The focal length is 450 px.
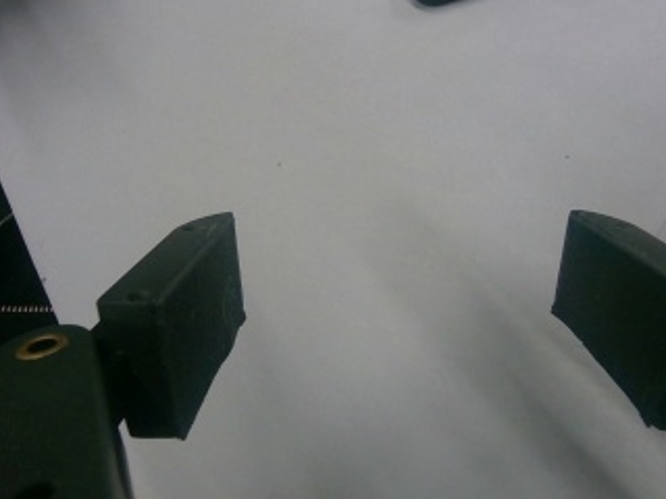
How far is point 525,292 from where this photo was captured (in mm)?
135

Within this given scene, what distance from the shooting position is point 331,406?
0.466 feet

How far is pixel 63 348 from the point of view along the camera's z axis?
74 mm

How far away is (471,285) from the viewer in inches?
5.59

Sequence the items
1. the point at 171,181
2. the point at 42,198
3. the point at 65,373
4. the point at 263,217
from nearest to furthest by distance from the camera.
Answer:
the point at 65,373 → the point at 263,217 → the point at 171,181 → the point at 42,198

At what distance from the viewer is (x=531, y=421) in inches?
4.74

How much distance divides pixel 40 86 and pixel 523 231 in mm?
292

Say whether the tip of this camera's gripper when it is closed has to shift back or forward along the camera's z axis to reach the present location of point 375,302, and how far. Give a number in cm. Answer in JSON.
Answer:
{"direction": "forward", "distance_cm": 4.0}

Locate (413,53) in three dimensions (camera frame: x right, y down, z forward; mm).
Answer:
(35, -85, 193)

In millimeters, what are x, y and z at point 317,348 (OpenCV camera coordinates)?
(-5, 33, 152)

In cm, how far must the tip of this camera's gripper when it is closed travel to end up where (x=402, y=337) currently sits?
3.8

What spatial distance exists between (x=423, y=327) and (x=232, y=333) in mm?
66

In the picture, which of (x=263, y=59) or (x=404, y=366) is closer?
(x=404, y=366)

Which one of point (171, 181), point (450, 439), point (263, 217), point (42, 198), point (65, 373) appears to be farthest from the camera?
point (42, 198)

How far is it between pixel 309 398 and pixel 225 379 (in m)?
0.03

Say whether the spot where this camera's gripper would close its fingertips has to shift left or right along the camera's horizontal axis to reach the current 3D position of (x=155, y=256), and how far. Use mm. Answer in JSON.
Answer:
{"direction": "left", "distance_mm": 51}

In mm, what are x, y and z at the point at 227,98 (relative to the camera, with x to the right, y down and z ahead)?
(-50, -73, 222)

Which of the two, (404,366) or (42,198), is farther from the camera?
(42,198)

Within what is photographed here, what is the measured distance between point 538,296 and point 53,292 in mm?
199

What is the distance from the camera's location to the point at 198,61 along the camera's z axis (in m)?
0.24

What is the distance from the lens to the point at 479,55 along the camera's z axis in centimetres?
18.0

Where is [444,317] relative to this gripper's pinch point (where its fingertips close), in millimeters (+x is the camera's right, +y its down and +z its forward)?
(18, 13, 30)

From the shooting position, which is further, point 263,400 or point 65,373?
point 263,400

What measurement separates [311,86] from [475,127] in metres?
0.08

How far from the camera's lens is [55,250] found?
218 mm

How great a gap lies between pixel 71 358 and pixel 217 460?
0.09m

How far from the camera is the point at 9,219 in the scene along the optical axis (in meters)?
0.25
